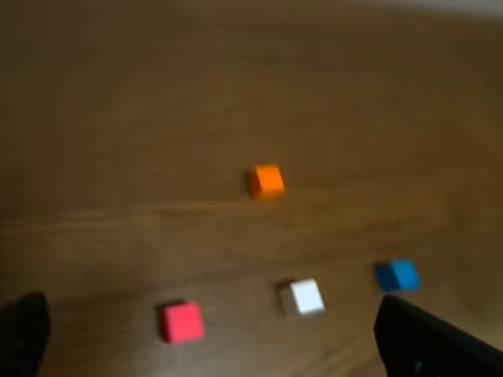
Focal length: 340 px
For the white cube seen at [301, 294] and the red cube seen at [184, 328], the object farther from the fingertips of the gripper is the white cube.
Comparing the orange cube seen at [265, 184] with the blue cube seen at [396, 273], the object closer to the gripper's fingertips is the orange cube.
